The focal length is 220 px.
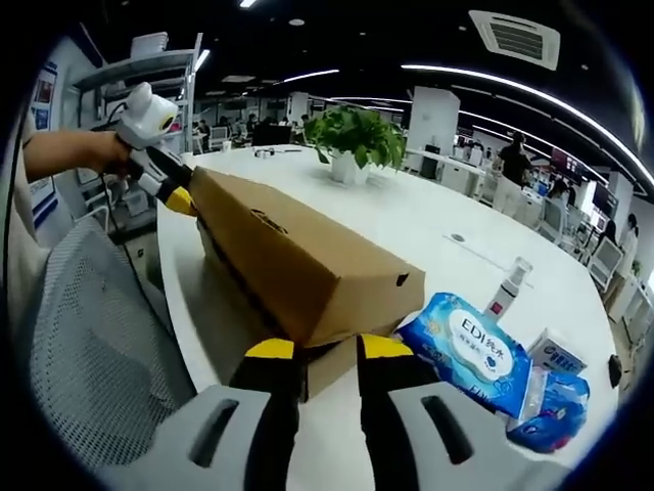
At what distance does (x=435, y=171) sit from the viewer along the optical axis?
416.3cm

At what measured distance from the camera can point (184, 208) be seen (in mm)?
227

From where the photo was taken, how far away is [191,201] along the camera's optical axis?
0.231 m

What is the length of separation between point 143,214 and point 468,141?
711.8 centimetres

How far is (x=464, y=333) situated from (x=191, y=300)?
0.344m

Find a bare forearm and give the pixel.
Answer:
(64, 152)

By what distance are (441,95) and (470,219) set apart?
18.090ft

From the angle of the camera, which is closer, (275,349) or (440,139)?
(275,349)

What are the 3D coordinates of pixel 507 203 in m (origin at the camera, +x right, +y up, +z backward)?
(2.208, 0.477, -1.947)

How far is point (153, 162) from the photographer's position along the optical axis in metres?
0.220

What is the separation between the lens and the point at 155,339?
18.0 cm

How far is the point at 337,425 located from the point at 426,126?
5934mm

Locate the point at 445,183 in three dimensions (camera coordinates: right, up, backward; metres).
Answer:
(1.725, 0.860, -2.777)

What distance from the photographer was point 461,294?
1.011 feet

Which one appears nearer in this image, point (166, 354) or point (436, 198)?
point (166, 354)

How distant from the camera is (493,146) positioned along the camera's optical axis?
4.413 metres

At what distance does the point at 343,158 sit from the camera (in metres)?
0.715

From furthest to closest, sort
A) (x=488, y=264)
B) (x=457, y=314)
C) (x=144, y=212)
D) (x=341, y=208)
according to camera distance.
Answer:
(x=144, y=212), (x=341, y=208), (x=488, y=264), (x=457, y=314)
